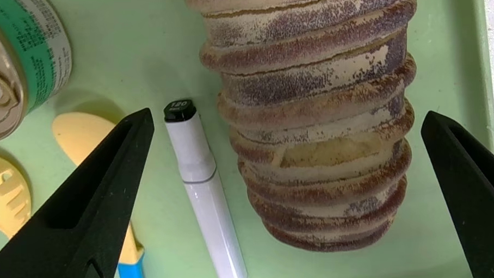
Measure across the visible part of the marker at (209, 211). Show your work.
Real size ≈ 1.8 cm
Edge pixels: (195, 216), (228, 206)
Size in the image = √((228 - 195)² + (216 - 206)²) = 34 px
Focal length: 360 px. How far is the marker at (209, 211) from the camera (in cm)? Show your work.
Distance = focal length · real size / size in the image = 360 · 1.8 / 34 = 19.1 cm
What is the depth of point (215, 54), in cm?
10.5
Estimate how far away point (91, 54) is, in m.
0.161
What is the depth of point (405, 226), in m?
0.185
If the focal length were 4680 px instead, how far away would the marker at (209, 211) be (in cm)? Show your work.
Distance = focal length · real size / size in the image = 4680 · 1.8 / 34 = 247.8 cm
